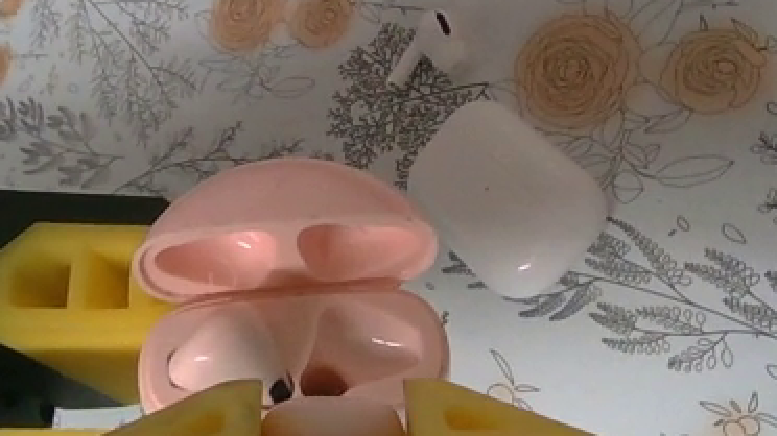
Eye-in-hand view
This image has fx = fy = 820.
Question: Say right or left: which way should the closed white case near (506, 199) move to be centred horizontally in this photo? Format: JSON
Answer: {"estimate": "left"}

Question: Is the 70 mm finger gap wide enough to fit the closed white case near (506, 199)? Format: JSON
Answer: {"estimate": true}

Question: To get to the closed white case near (506, 199), does the loose white earbud need to travel up or down in the frame? Format: JSON
Answer: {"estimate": "down"}

